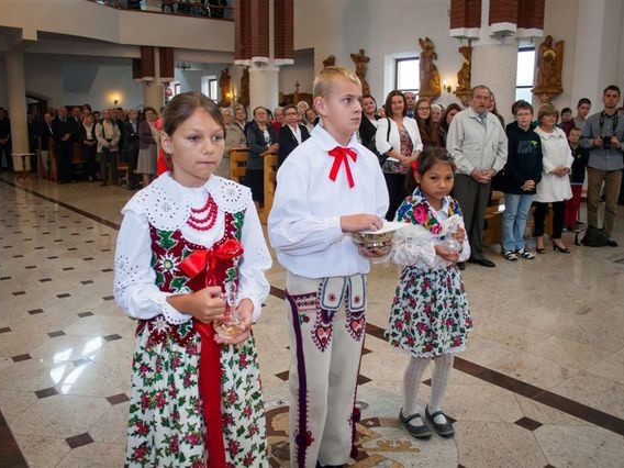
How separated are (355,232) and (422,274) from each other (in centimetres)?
75

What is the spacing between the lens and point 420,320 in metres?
2.80

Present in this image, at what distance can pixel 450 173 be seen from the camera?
2.85m

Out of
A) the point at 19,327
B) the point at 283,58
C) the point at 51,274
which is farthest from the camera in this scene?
the point at 283,58

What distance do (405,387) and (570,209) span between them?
615 centimetres

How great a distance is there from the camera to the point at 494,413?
3.15 metres

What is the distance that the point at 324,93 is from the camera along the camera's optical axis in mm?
2262

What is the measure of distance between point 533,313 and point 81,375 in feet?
10.7

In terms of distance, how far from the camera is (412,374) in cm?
287

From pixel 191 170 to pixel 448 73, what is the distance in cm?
1261

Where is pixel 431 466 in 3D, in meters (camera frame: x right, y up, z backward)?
(0.51, -1.00, -2.67)

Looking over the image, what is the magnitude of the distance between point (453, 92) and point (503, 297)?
9064mm

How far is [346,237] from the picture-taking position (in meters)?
2.30

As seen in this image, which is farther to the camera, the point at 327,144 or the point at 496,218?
the point at 496,218

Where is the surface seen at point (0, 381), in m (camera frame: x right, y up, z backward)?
(-1.81, -0.86, -3.56)

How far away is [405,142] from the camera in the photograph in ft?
20.7

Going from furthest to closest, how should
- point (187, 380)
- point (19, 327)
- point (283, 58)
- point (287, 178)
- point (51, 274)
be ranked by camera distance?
point (283, 58)
point (51, 274)
point (19, 327)
point (287, 178)
point (187, 380)

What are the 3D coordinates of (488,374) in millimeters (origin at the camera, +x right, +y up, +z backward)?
(1037, -824, -3635)

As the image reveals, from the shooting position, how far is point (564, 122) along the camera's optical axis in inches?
401

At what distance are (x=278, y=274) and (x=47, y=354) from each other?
7.92ft

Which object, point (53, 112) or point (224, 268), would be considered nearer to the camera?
point (224, 268)

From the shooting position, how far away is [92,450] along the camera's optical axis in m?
2.81

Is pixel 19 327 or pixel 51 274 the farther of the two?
pixel 51 274
